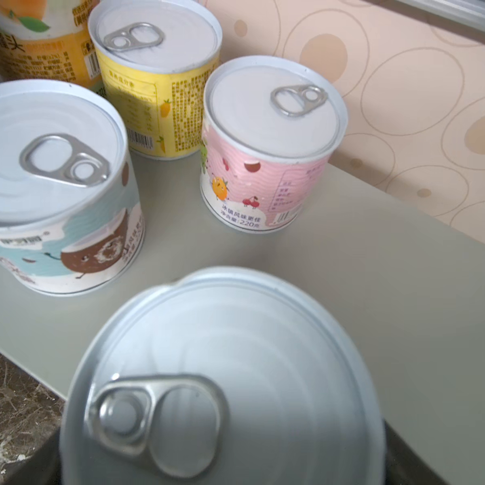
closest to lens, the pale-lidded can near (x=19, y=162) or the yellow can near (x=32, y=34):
The pale-lidded can
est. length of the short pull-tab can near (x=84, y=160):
0.033 m
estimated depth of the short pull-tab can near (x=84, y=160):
0.106 m
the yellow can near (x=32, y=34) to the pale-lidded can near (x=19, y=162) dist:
0.093 m
